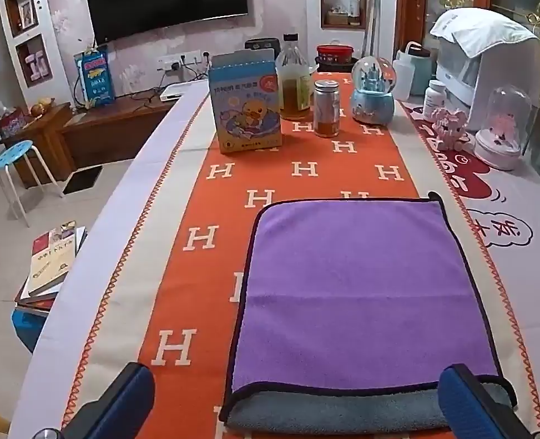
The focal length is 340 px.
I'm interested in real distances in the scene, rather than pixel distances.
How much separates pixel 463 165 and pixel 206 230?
50.7 centimetres

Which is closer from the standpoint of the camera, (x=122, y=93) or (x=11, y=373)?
(x=11, y=373)

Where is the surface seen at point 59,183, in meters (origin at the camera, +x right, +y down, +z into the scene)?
(-1.601, -0.327, 2.241)

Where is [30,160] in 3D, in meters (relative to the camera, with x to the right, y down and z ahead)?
(-1.798, -0.514, 2.088)

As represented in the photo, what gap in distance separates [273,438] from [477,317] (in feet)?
0.890

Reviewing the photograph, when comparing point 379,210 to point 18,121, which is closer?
point 379,210

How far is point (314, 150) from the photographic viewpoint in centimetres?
65.6

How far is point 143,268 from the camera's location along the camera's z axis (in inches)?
17.88

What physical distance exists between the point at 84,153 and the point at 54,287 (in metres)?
1.931

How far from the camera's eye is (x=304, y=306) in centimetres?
37.9

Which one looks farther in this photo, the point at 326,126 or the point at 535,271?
the point at 326,126

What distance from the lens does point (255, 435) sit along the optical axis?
273 millimetres

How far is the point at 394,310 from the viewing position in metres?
0.362

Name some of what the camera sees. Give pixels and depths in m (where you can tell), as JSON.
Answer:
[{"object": "white appliance", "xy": [488, 59], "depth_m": 0.576}, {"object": "glass dome", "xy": [506, 127]}, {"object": "blue duck box", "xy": [245, 104], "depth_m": 0.610}, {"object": "snow globe", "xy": [372, 91], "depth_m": 0.698}, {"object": "bottle", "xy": [294, 81], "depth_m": 0.710}, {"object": "pink toy", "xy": [450, 127], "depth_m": 0.622}]

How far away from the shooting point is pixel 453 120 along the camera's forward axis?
614 mm

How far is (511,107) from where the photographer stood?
53.8 centimetres

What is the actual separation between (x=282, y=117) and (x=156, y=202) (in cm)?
36.9

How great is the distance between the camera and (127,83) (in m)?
2.331
